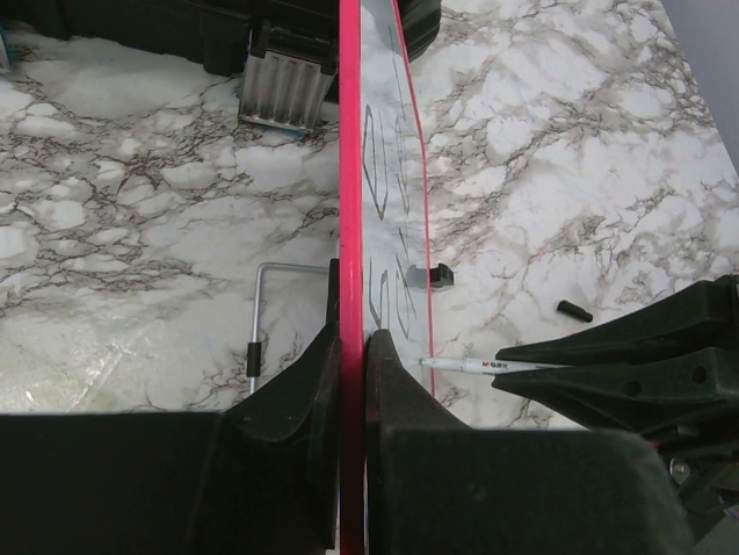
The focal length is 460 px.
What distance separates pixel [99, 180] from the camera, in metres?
0.338 metres
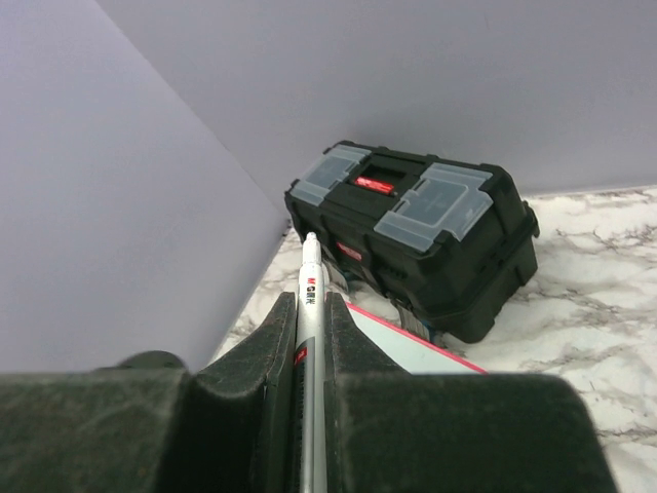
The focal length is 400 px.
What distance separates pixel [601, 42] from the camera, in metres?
0.516 metres
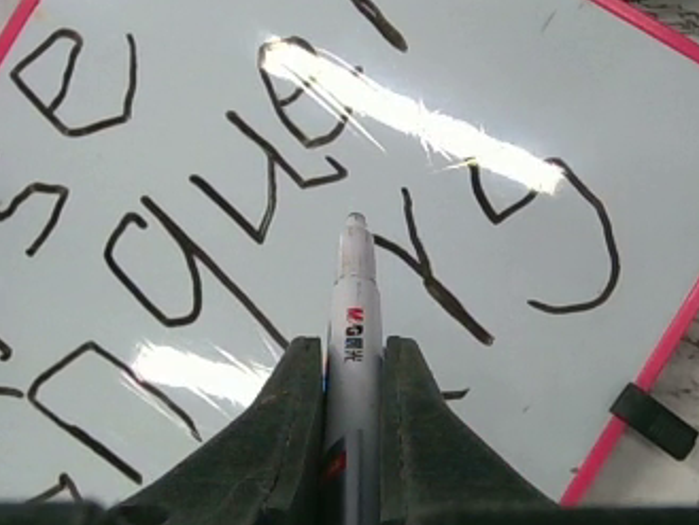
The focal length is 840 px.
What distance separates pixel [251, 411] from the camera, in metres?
0.109 metres
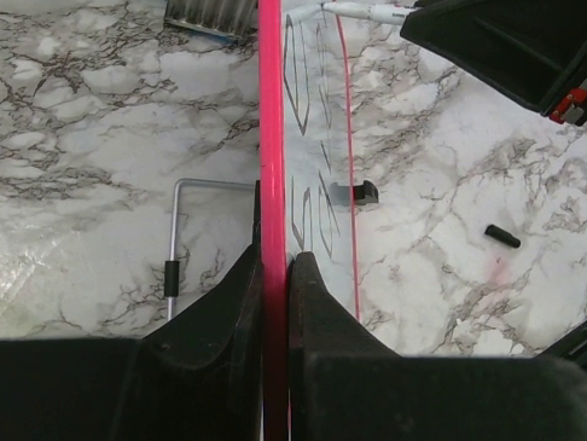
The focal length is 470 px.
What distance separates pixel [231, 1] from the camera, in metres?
0.359 metres
